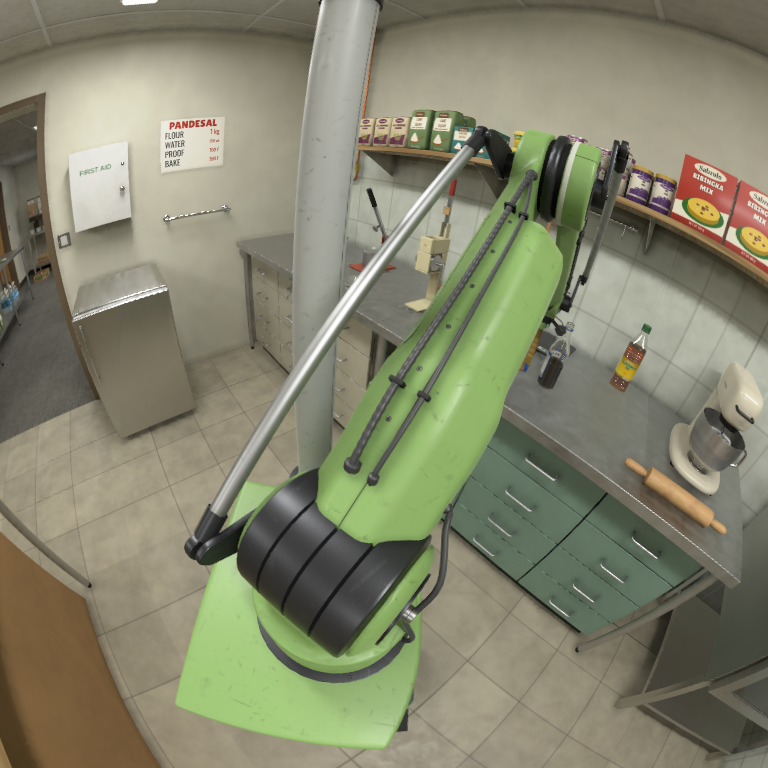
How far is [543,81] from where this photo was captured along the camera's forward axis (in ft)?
2.92

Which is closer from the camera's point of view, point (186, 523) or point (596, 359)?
point (596, 359)

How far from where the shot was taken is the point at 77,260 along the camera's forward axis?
4.390 feet

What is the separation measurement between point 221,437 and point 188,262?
120.2cm

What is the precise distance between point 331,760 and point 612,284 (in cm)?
207.9

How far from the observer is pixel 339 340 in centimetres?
159.9

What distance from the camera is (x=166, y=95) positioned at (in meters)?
1.16

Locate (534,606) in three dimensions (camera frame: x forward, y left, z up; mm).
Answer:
(1198, -688, -1017)

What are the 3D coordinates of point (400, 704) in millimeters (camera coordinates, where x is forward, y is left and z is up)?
(272, -20, -382)

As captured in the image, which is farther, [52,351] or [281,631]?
[52,351]

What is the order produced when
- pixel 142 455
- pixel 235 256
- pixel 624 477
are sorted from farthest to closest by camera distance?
pixel 235 256, pixel 142 455, pixel 624 477

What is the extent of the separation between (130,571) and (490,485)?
5.318 feet

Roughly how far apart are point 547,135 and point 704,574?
6.272ft

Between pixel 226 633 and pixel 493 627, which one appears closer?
pixel 226 633

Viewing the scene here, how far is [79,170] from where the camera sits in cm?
99.3

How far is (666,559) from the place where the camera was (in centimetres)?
67.2

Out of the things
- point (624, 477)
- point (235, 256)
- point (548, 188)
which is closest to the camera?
point (548, 188)

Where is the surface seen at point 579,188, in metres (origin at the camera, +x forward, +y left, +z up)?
(0.286, -0.217, 0.217)

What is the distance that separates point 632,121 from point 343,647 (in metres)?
1.60

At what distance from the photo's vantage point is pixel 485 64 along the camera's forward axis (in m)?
1.01

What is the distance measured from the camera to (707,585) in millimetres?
525

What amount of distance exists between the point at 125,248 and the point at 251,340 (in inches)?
48.19

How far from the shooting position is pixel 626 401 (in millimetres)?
1031
